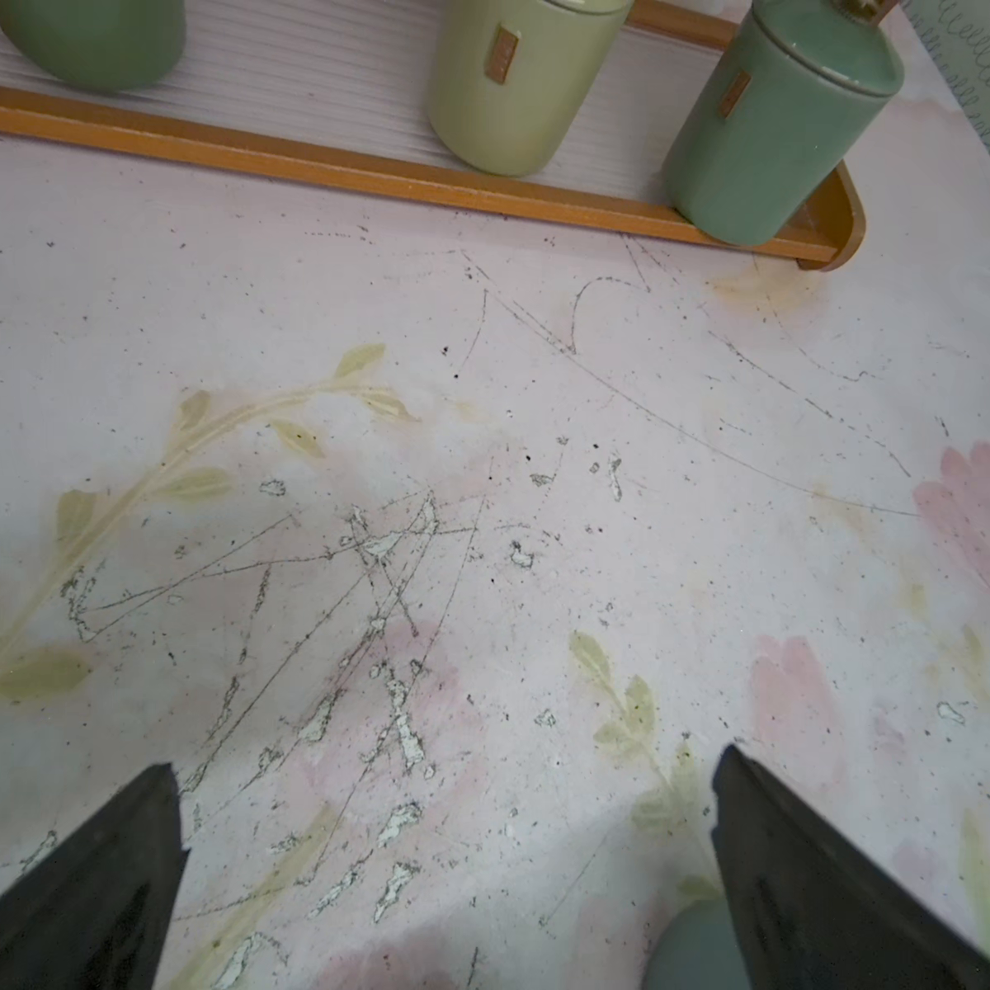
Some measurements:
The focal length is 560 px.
**Question:** Need to align with the green canister @ [806, 77]: what's my horizontal and vertical correction?
**Answer:** Move 15.8 cm to the right and 12.7 cm up to align with the green canister @ [806, 77].

**Question:** Along the line the hand is pointing, how far ahead of the fingertips does the green canister @ [806, 77] lie?
**Answer:** Approximately 23.5 cm.

